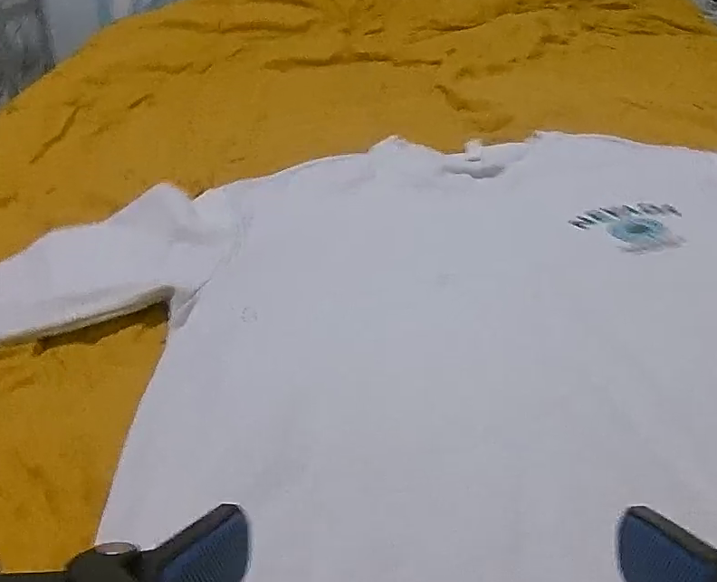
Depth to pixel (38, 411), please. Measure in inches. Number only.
15.2

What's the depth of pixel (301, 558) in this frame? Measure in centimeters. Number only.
28.1

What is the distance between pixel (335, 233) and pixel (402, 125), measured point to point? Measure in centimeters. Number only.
30.9

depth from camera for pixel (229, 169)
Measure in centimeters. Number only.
72.4

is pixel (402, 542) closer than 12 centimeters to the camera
no

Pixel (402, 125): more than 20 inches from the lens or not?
yes

